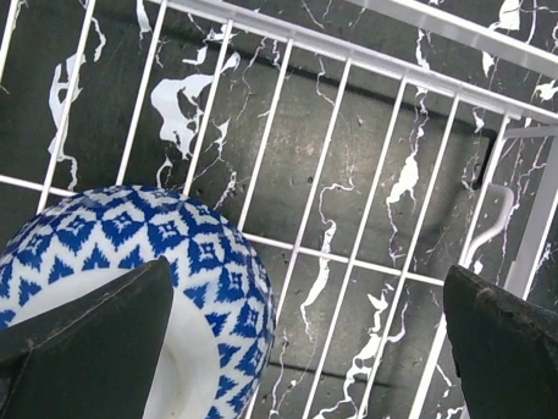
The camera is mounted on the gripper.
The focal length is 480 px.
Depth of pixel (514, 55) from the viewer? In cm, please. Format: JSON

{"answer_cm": 15.2}

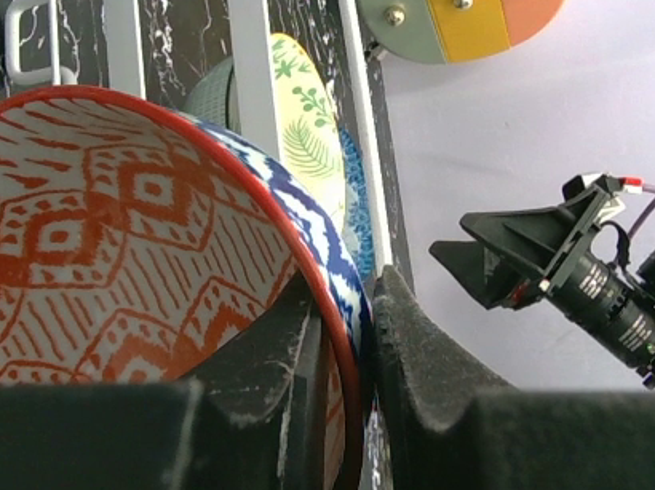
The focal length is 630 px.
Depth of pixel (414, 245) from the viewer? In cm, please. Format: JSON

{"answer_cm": 90.2}

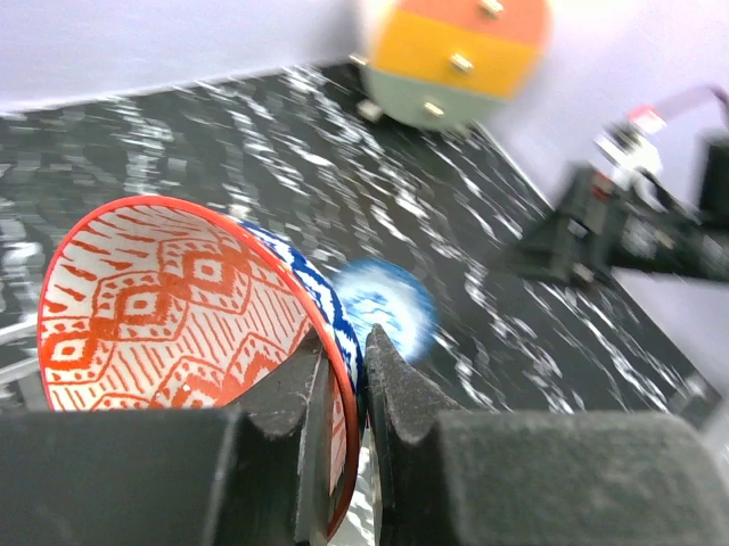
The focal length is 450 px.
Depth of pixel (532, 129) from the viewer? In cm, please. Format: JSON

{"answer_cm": 75.0}

